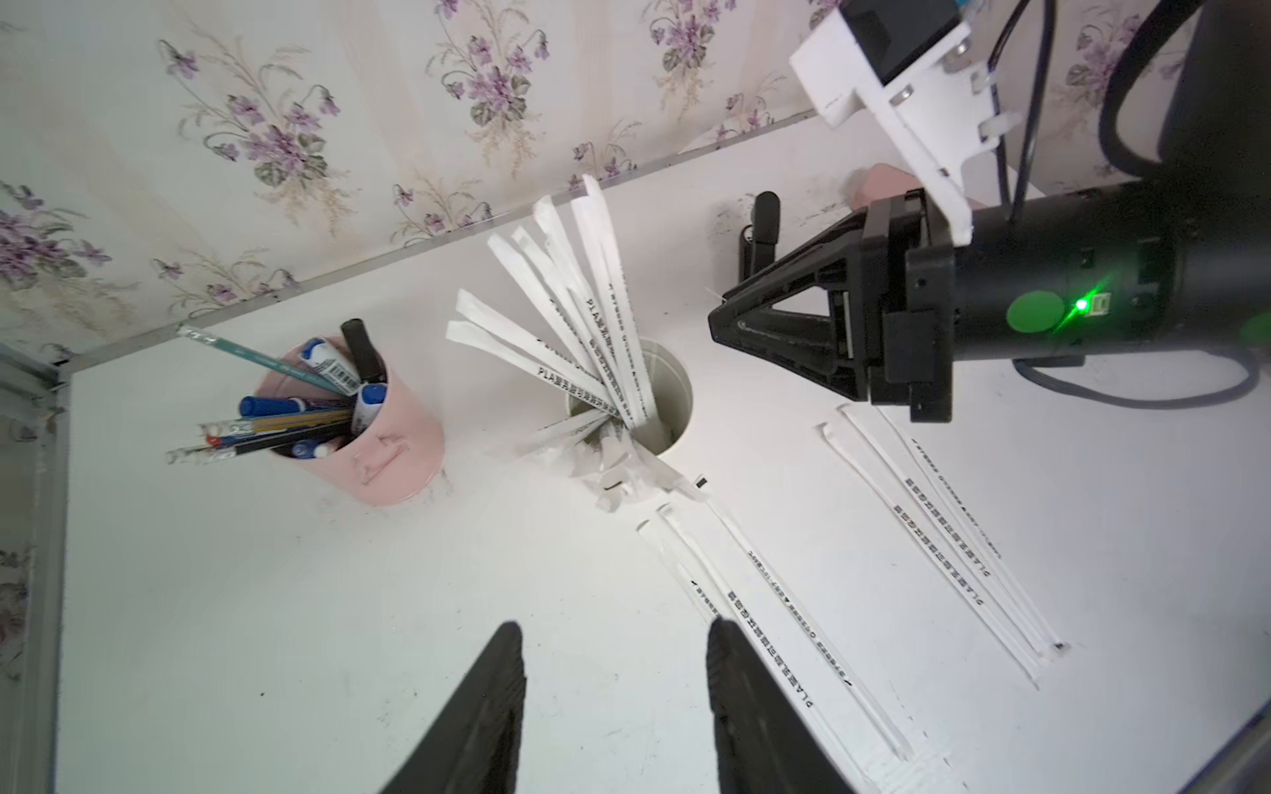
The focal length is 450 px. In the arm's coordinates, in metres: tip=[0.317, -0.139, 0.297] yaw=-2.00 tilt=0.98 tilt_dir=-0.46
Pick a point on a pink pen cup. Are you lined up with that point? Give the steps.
Pink pen cup: pixel (386, 464)
Going straight down, the gripper lands at: (615, 652)
Offset right in the image ~ -0.173 m
Offset up in the image ~ 0.116 m
Image right, in the arm's axes = (cos(yaw), sin(yaw)) = (cos(-2.00), sin(-2.00)) = (-0.416, -0.909)
Image up, in the arm's axes = (-sin(yaw), cos(yaw)) = (0.909, -0.416)
Move = offset right * image right + offset up * image up = -0.173 * (-0.416, -0.909) + 0.116 * (0.909, -0.416) = (0.177, 0.109) m
Target = tip + move = (0.317, -0.139) + (0.177, 0.109) = (0.494, -0.030) m
Distance to move = sqrt(0.177**2 + 0.109**2) = 0.208 m
Lined up (within 0.02 m)? 0.208 >= 0.02, so no
